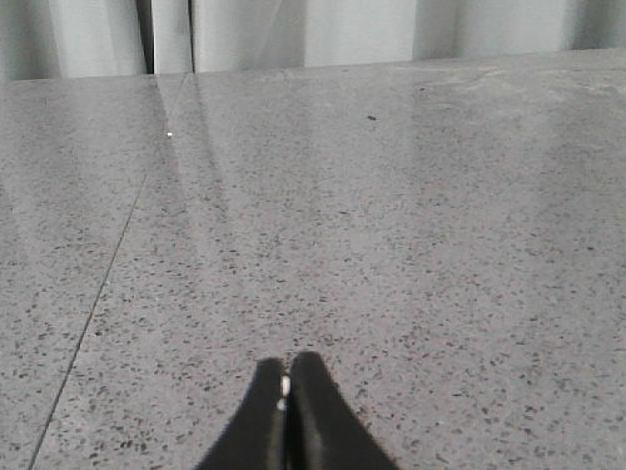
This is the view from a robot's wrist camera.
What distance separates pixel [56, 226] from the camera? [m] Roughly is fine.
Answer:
Roughly 0.34 meters
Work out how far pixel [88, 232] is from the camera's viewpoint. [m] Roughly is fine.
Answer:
Roughly 0.34 meters
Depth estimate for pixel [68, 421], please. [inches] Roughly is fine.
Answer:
Roughly 8 inches
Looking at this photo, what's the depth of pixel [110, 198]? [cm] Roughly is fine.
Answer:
Roughly 38 centimeters
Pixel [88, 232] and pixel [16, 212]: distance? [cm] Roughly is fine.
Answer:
Roughly 6 centimeters
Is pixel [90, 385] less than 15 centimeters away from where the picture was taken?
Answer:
No
